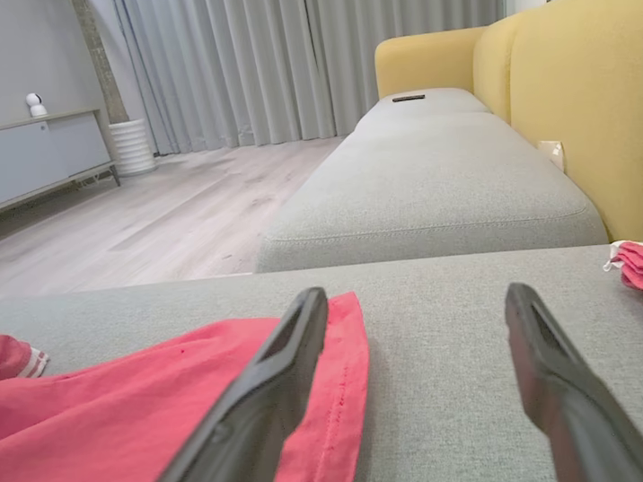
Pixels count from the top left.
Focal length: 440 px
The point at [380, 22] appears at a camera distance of 11.6 feet.
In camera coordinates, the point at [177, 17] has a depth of 12.8 feet.
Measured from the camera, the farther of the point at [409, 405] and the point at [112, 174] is the point at [112, 174].
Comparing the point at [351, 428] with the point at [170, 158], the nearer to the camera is the point at [351, 428].
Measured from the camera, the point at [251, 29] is 12.4 feet away.
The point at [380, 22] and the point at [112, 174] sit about 7.6 feet from each other.
